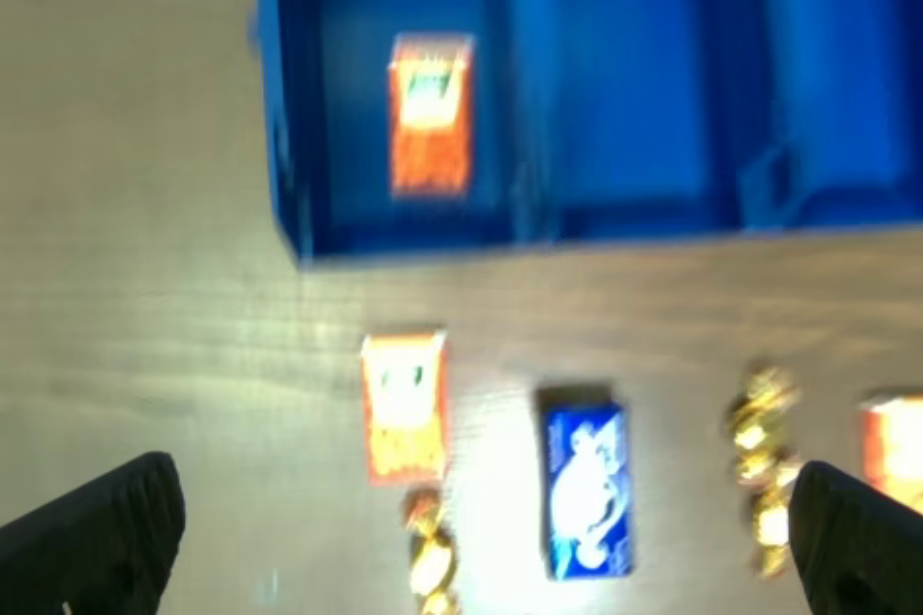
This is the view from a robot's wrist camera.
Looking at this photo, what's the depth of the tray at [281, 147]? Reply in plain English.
Its depth is about 0.228 m.
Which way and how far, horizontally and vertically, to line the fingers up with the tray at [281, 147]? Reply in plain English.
Approximately 0.078 m left and 0.011 m up.
